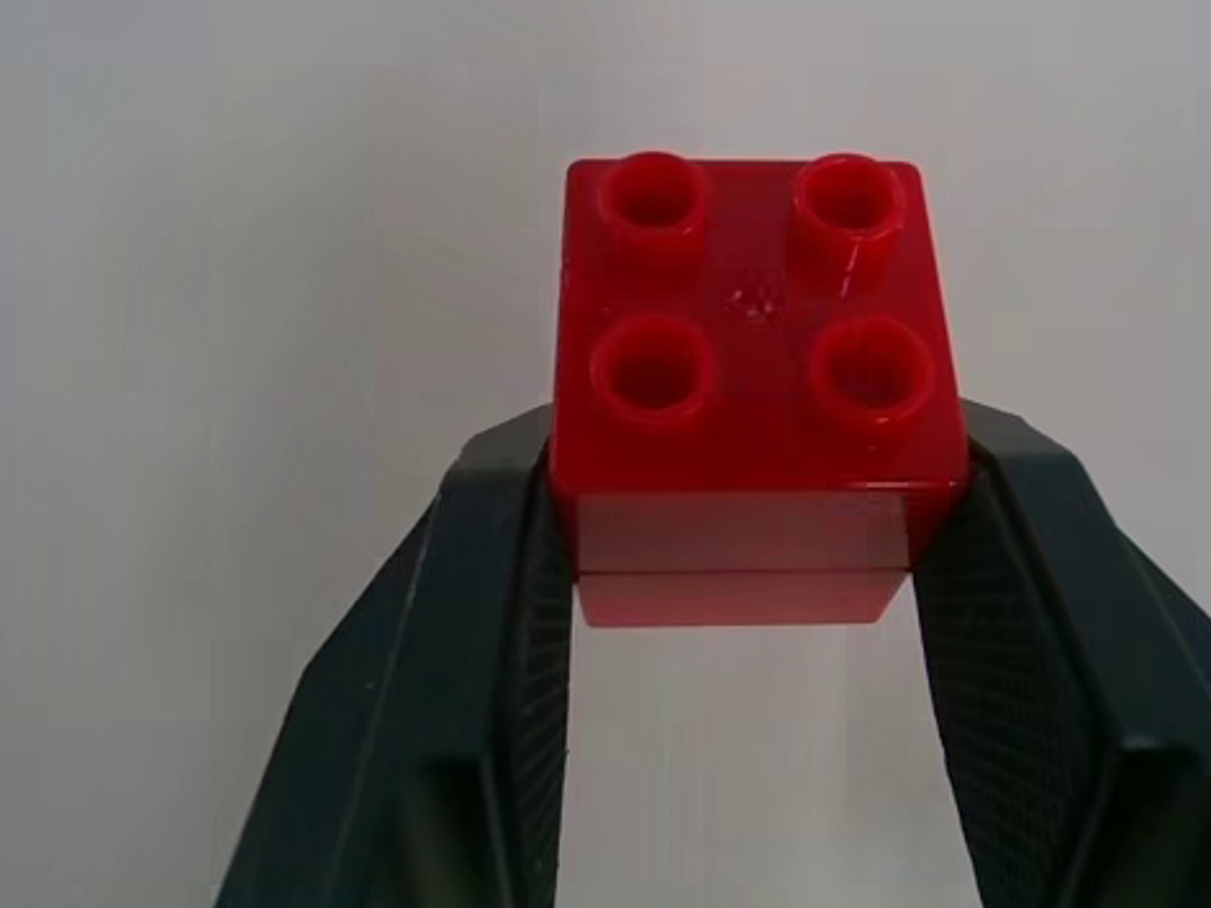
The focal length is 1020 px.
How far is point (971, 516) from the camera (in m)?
0.075
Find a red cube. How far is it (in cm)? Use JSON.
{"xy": [750, 378], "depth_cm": 7.8}
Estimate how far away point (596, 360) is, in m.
0.075
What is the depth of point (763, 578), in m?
0.087
